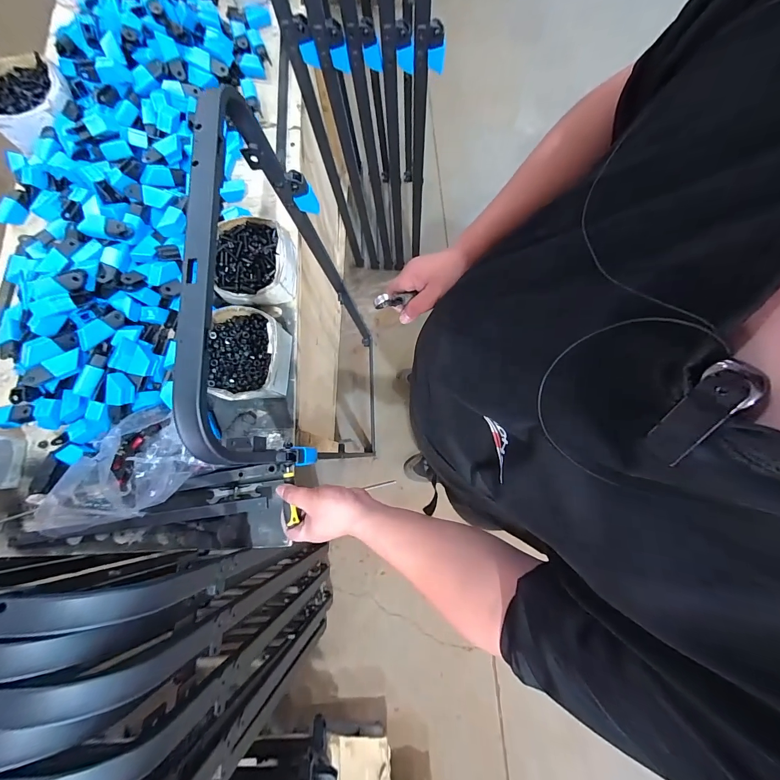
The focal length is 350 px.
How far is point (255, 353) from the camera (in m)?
0.60
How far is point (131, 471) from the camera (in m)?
0.55
